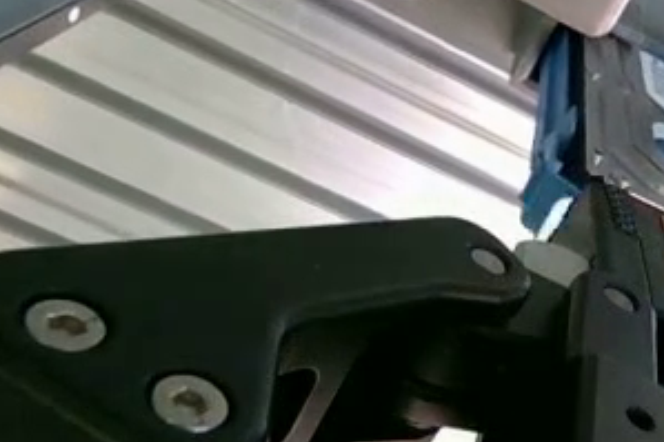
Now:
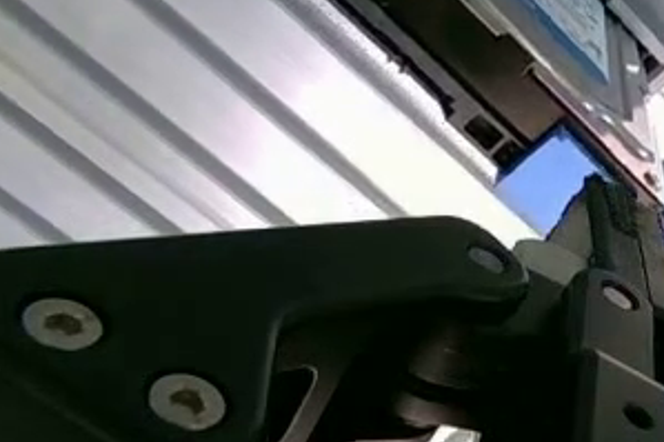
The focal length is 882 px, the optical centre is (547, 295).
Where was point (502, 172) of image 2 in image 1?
out of view
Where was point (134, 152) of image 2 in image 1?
hidden
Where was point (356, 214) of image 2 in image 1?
hidden
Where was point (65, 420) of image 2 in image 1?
on the gripper
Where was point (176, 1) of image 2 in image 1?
[395, 212]
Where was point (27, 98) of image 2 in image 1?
hidden
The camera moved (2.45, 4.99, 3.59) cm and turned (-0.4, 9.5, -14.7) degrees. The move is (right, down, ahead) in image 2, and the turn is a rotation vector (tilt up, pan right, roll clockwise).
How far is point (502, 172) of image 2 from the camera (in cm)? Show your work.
In image 1: out of view, so can't triangulate
Depth ~ 19.9 cm
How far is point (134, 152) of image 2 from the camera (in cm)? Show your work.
In image 1: hidden, so can't triangulate
Depth ~ 36.6 cm
